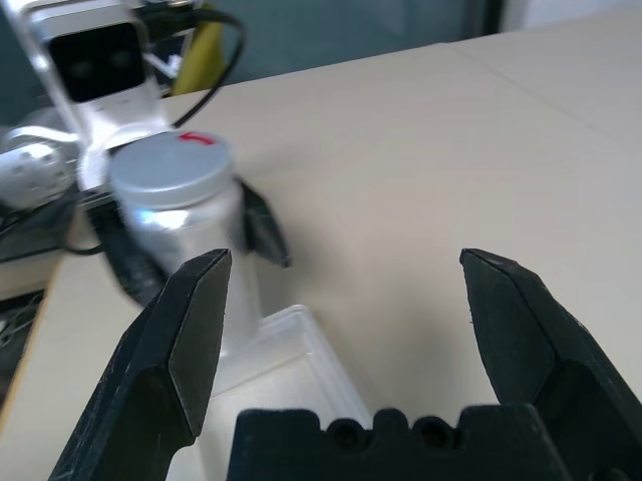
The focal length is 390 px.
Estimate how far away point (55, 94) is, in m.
0.186
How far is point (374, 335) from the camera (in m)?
0.287
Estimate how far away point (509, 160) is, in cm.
44.7
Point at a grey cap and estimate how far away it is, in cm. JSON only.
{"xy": [175, 169], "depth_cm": 15.5}
